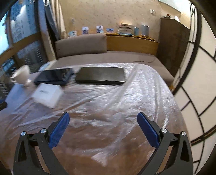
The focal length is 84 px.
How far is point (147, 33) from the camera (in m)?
1.08
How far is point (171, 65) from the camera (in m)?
1.04
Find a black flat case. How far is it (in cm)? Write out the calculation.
Pixel: (101, 76)
Edges: (76, 74), (125, 76)
Apparent span = sqrt((125 - 76)^2 + (76 - 74)^2) = 49 px
True span: about 13.7 cm
Distance from the camera = focal length * true span / apparent span = 84 * 13.7 / 49 = 23.5 cm
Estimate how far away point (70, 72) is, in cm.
23.2
